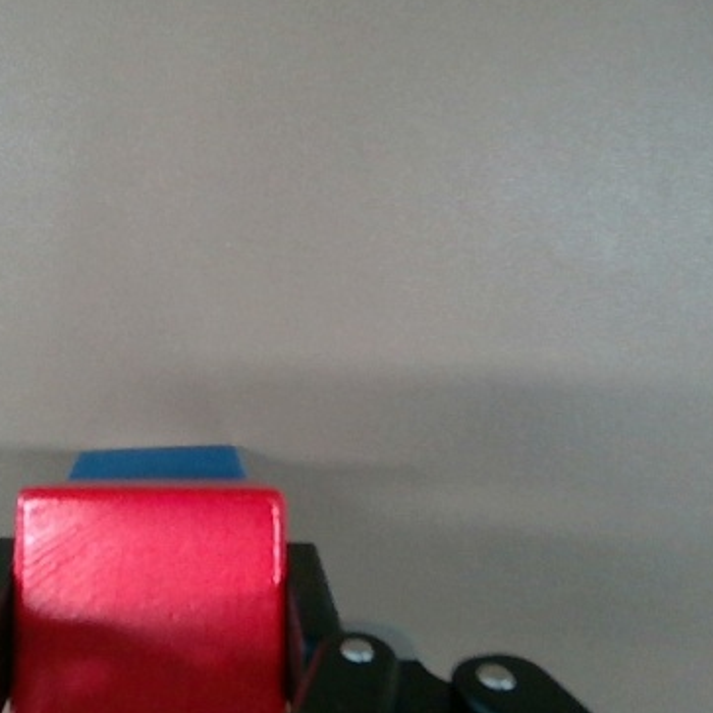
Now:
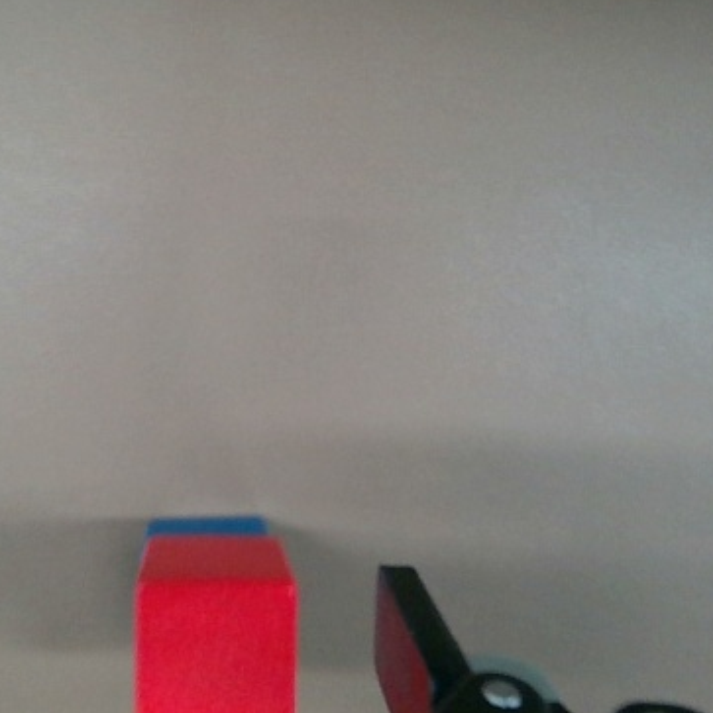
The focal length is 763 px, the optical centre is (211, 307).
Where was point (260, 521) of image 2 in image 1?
[232, 452]
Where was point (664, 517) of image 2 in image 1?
out of view
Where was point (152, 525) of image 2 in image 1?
[87, 455]
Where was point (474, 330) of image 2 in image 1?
[523, 189]
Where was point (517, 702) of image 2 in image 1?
on the gripper
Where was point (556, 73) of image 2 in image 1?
out of view
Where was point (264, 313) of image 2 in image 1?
[235, 166]
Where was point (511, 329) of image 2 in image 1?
[573, 187]
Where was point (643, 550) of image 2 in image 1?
out of view
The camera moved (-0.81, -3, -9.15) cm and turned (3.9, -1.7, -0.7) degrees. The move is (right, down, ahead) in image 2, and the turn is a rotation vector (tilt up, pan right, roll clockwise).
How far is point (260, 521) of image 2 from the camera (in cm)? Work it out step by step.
Same point in image 1: (232, 452)
Lens distortion: small
Corrected for the turn = (232, 452) rotated by (-3.9, 1.7, 0.7) degrees = (253, 507)
Parallax in y = 507 − 521 = -14 px
Pixels from centre = 507 − 307 = 200 px
Depth = (focal length × move down − pixels from centre × move ahead) / parallax = (763 × (-3) − 200 × (-9.15)) / (-14) = (-2289 − (-1830)) / (-14) = -459 / (-14) = 32.8 cm
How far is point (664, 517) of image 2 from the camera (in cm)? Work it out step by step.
Same point in image 1: out of view, so can't triangulate
Depth ≈ 33.2 cm
